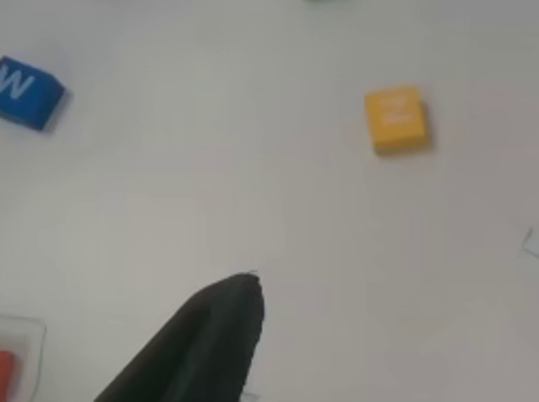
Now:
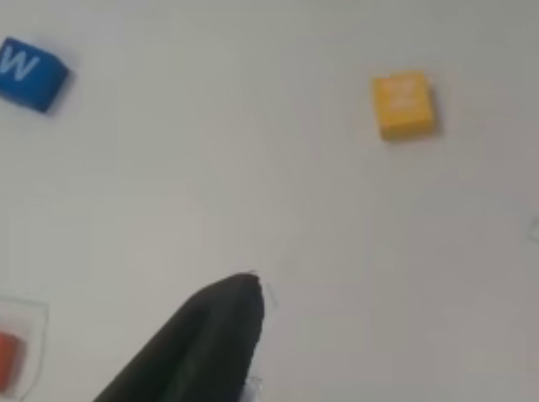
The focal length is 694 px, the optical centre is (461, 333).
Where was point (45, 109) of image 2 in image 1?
[41, 127]
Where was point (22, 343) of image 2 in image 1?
[18, 360]
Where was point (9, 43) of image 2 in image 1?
[5, 62]
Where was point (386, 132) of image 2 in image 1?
[380, 148]
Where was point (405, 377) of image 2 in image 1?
[401, 390]
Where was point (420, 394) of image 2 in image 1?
out of view
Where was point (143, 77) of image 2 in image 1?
[138, 94]
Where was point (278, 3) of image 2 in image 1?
[271, 19]
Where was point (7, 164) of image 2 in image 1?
[3, 182]
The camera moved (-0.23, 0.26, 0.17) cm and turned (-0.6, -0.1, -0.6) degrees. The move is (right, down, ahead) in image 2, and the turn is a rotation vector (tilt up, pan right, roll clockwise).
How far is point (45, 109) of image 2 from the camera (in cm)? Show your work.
Same point in image 1: (41, 127)
Lens distortion: small
With the camera's turn undone = (41, 127) rotated by (0.6, 0.1, 0.6) degrees = (44, 115)
Parallax in y = 115 - 109 = 6 px, too small to triangulate
Estimated depth ~ 37.4 cm
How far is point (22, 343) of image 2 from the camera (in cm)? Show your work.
Same point in image 1: (18, 360)
Lens distortion: small
With the camera's turn undone = (18, 360) rotated by (0.6, 0.1, 0.6) degrees = (20, 348)
Parallax in y = 348 - 343 = 5 px, too small to triangulate
Estimated depth ~ 35.4 cm
